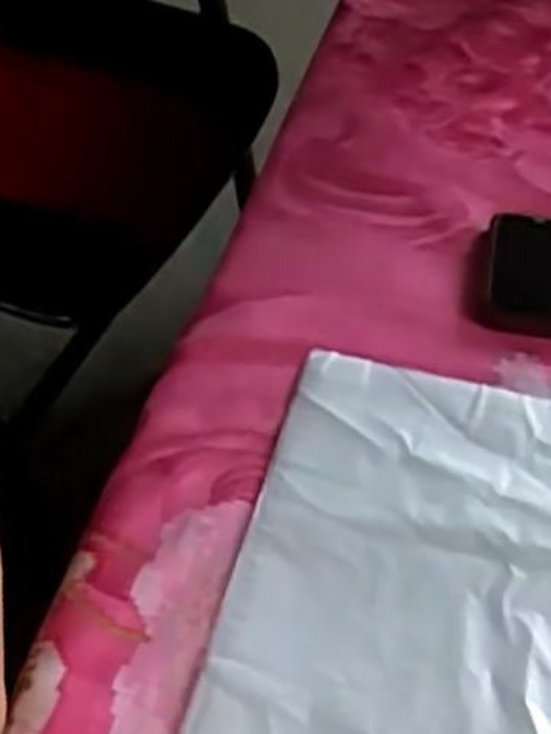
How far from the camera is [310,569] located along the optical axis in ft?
1.25

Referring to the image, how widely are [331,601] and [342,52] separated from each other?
38.5 cm

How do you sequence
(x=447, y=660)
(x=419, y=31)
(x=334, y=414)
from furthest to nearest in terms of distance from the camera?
(x=419, y=31) > (x=334, y=414) > (x=447, y=660)

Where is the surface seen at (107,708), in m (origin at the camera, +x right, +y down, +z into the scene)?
(-0.057, 0.115, 0.338)

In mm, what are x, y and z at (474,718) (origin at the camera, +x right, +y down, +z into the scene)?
(66, 117, 333)

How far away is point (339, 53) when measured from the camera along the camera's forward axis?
0.65 meters

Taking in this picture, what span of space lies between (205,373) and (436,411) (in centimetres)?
10.1

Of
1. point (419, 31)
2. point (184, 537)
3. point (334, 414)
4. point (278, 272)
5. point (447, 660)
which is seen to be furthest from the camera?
point (419, 31)

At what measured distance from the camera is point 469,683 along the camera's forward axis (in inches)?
13.43

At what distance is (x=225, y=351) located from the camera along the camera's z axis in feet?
1.53

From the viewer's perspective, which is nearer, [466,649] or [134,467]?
[466,649]

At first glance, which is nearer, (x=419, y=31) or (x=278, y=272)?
(x=278, y=272)

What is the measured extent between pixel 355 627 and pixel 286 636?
0.03 meters

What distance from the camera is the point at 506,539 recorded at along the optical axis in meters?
0.39

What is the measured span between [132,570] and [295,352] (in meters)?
0.13

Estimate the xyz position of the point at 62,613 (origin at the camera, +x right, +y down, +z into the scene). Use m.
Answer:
(-0.077, 0.089, 0.369)

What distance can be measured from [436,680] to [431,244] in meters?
0.24

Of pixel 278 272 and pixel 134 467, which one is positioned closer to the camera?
pixel 134 467

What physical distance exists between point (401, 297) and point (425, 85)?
0.551ft

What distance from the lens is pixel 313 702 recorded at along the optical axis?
1.110 ft

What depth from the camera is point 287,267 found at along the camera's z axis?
1.642 ft

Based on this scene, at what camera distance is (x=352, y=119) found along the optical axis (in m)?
0.59

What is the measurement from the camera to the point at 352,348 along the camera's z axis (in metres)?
0.46
